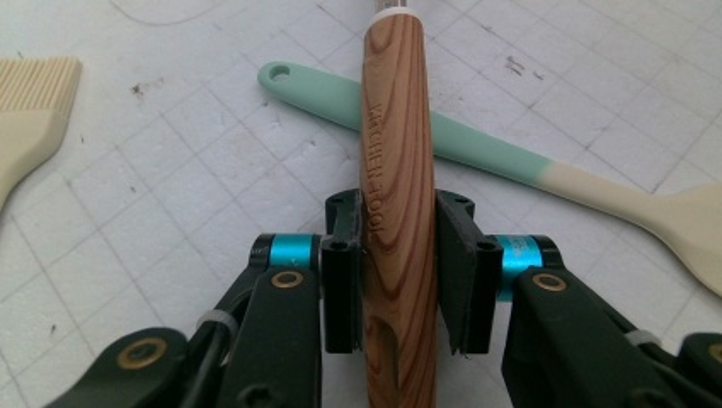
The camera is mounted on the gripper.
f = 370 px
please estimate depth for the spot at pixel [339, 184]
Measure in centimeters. About 12.5 centimetres
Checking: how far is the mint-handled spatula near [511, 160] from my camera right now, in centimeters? About 12.0 centimetres
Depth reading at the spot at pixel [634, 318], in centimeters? About 10.5 centimetres
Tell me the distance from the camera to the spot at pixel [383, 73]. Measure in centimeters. About 10.1 centimetres
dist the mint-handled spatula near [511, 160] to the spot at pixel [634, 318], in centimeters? About 5.7 centimetres
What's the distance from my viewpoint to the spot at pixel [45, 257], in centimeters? About 11.9 centimetres
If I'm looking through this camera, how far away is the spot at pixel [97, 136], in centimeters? About 13.6 centimetres
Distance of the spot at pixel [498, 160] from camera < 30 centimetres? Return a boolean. True
